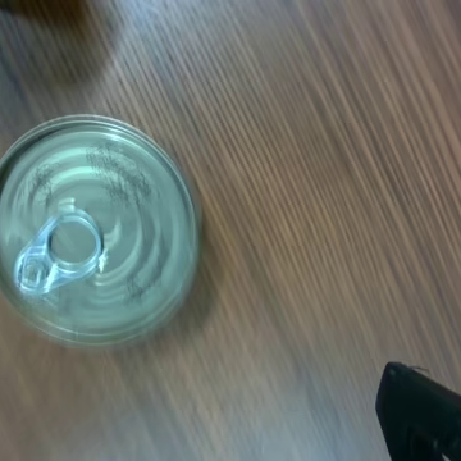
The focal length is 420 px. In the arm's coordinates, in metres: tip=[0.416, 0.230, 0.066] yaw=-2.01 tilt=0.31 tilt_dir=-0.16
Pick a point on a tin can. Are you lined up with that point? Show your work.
Tin can: at (88, 223)
Where the gripper would land: (195, 288)
Gap right in the image ≈ -0.035 m
Gap up in the image ≈ 0.031 m
Image right, in the arm's axes = (cos(yaw), sin(yaw)) = (cos(-2.01), sin(-2.01)) = (-0.425, -0.905)
Image up, in the arm's axes = (-sin(yaw), cos(yaw)) = (0.905, -0.425)
Move = gap right × image right + gap up × image up = -0.035 × (-0.425, -0.905) + 0.031 × (0.905, -0.425) = (0.043, 0.019) m
Goal = tip + move = (0.416, 0.230) + (0.043, 0.019) = (0.459, 0.249) m
Length of the move = √(0.043² + 0.019²) = 0.047 m
Lined up (within 0.02 m)? 0.047 ≥ 0.02, so no
